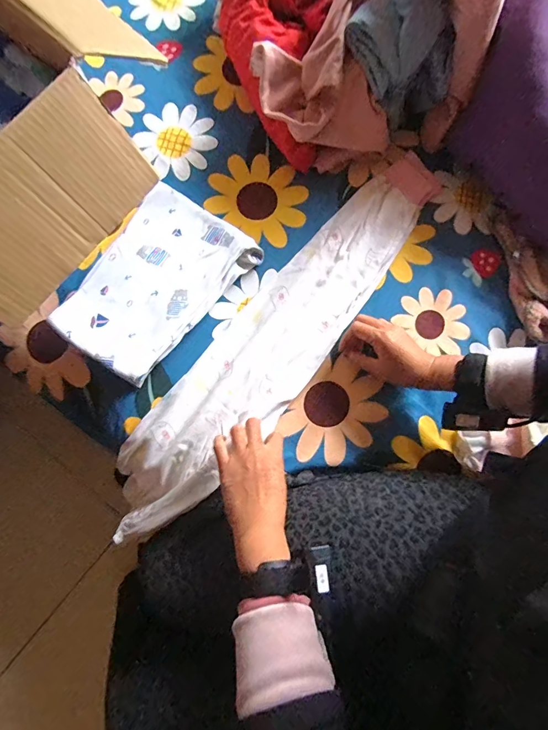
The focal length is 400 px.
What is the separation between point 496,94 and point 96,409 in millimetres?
687

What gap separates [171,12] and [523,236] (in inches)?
27.13

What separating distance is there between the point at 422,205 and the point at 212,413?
1.447 ft

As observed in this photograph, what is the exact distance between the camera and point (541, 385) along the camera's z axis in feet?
1.386

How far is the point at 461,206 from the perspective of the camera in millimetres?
596

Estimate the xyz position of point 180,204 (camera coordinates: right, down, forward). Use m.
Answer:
(-0.137, -0.235, 0.580)

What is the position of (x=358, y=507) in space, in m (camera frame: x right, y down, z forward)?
(0.096, 0.163, 0.451)

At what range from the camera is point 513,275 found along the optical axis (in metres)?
0.559

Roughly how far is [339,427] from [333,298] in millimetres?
183

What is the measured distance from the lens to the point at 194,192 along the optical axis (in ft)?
1.982

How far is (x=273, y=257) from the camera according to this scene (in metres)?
0.598

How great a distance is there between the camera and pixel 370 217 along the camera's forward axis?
23.29 inches

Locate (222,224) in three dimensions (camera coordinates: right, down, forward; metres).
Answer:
(-0.074, -0.205, 0.575)

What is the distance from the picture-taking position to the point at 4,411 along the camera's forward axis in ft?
3.439

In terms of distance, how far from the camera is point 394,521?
0.434 metres

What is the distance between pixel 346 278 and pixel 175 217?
26.3cm

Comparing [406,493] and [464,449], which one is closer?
[406,493]

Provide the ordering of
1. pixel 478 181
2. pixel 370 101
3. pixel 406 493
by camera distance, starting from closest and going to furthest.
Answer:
pixel 406 493, pixel 370 101, pixel 478 181

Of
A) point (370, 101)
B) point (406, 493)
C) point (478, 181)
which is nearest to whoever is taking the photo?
point (406, 493)

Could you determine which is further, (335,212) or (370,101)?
(335,212)

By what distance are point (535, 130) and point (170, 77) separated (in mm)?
548

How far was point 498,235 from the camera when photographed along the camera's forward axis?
22.90 inches
